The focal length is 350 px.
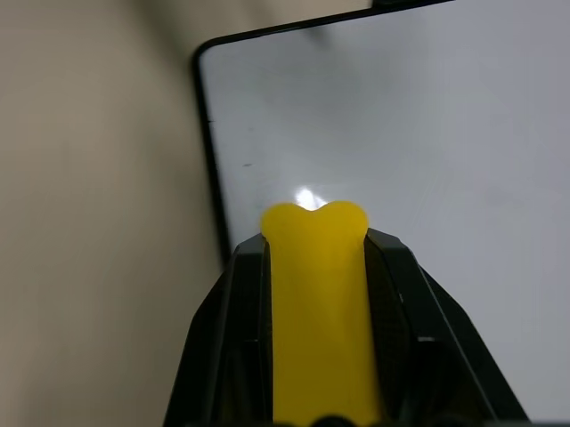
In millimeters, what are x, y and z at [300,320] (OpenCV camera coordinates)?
(5, 25, 82)

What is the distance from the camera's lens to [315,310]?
3.27 inches

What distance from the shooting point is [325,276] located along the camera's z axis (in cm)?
8.7

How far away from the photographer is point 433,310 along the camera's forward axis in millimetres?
65

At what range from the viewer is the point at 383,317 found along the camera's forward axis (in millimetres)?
75

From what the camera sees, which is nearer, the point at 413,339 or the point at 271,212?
the point at 413,339

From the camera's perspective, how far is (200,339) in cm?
6.3

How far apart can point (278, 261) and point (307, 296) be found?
0.46 inches

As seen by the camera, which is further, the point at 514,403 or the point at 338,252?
the point at 338,252

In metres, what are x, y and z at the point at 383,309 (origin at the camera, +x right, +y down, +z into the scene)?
(0.022, 0.020, 0.075)

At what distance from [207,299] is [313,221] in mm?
37

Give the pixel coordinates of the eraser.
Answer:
(316,303)

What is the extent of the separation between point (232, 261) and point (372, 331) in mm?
37

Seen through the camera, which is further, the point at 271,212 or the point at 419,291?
the point at 271,212

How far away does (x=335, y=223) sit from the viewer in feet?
0.313

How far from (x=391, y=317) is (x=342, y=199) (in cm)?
4.6

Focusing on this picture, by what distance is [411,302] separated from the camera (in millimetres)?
66

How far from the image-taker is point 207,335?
64 millimetres
